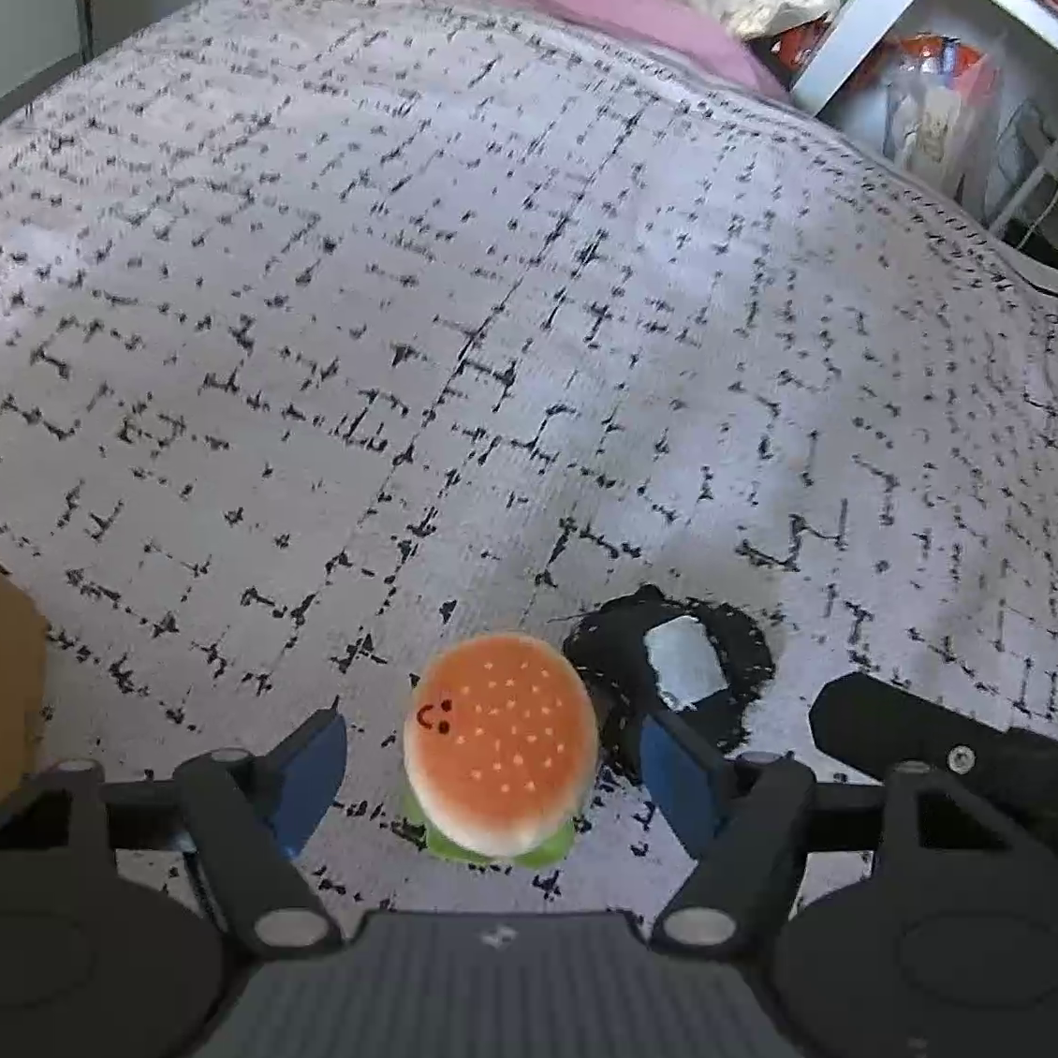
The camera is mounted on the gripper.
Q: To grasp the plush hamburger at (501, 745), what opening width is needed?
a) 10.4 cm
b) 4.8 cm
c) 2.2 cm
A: b
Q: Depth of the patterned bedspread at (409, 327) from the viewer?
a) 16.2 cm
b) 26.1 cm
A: b
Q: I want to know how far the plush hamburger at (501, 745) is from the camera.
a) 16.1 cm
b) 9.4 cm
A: a
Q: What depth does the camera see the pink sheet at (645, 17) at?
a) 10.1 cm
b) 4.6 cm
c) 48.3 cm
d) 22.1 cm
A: c
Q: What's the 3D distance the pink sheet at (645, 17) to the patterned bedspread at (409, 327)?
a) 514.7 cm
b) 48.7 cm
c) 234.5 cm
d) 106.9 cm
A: b
